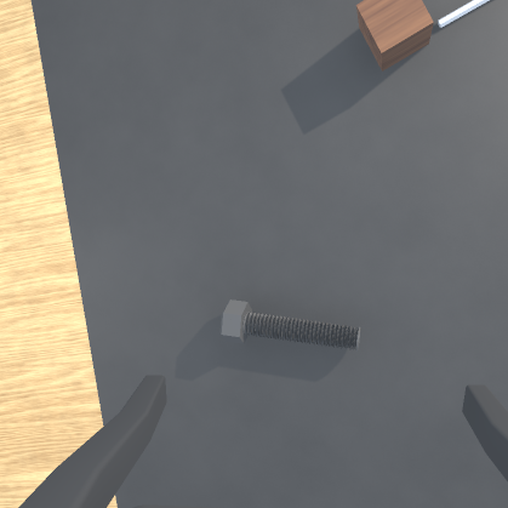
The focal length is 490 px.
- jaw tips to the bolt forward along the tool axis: 14.2 cm
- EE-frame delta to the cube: right by 4.9 cm, then up by 13.9 cm, then forward by 16.3 cm
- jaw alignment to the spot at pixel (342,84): right by 2.4 cm, then up by 10.7 cm
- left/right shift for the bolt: left by 1.4 cm
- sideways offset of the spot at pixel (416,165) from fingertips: right by 7.1 cm
